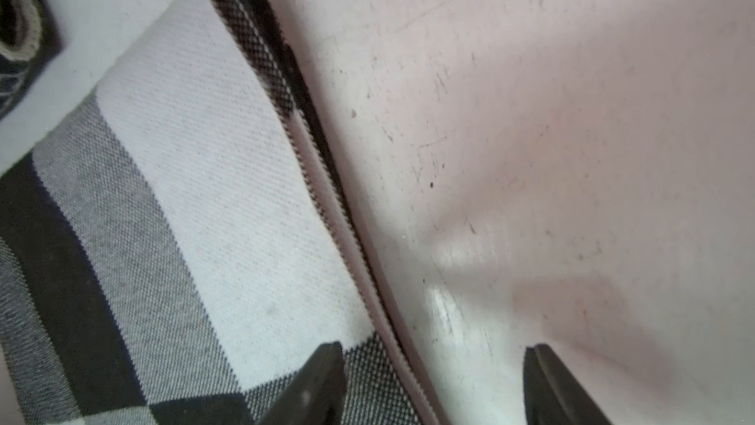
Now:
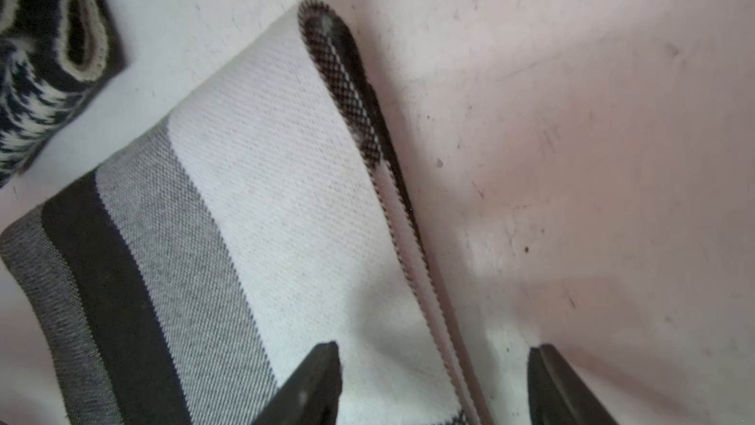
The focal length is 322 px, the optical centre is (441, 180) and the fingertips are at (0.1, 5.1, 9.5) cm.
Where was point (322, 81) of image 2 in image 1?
[230, 34]
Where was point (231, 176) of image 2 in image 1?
[158, 136]
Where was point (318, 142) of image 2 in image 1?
[232, 93]
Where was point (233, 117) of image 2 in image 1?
[154, 77]
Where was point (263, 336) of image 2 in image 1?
[200, 291]
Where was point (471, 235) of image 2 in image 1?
[384, 177]
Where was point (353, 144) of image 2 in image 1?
[264, 93]
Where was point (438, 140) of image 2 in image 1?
[351, 91]
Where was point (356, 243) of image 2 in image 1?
[274, 187]
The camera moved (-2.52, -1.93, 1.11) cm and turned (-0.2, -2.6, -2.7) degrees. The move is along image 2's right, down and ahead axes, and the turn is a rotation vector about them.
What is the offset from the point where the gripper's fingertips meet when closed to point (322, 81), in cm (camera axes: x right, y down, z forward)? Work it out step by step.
Same point in image 1: (230, 34)
Lens distortion: small
With the camera's turn undone = (230, 34) rotated by (0.2, 2.6, 2.7) degrees = (257, 27)
Disparity in x = 257 - 322 = -65 px
Pixels from centre = 257 - 441 = -184 px
Depth = (focal length * move right - pixels from centre * move ahead) / disparity = (322 * (-2.52) - (-184) * 1.11) / (-65) = (-811.44 - (-204.24)) / (-65) = -607.2 / (-65) = 9.3 cm
Right of the camera ≈ -3.4 cm
Down from the camera ≈ -2.7 cm
Offset = (right, down, depth) - fingertips = (-3.4, -2.7, 9.3) - (0.1, 5.1, 9.5) = (-3.5, -7.8, -0.2) cm
Is that point where the fingertips would close? no
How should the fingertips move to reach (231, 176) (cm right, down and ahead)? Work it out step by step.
Same point in image 1: (158, 136)
Lens distortion: small
With the camera's turn undone = (158, 136) rotated by (0.2, 2.6, 2.7) degrees = (185, 124)
Disparity in y = 124 - 176 = -52 px
Pixels from centre = 124 - 180 = -56 px
Depth = (focal length * move down - pixels from centre * move ahead) / disparity = (322 * (-1.93) - (-56) * 1.11) / (-52) = (-621.46 - (-62.16)) / (-52) = -559.3 / (-52) = 10.8 cm
Right of the camera = (x - centre x) * depth / focal length = (231 - 441) * 10.8 / 322 = -7.0 cm
Down from the camera = (y - centre y) * depth / focal length = (176 - 180) * 10.8 / 322 = -0.1 cm
Offset = (right, down, depth) - fingertips = (-7.0, -0.1, 10.8) - (0.1, 5.1, 9.5) = (-7.1, -5.2, 1.3) cm
Is that point where the fingertips would close? no
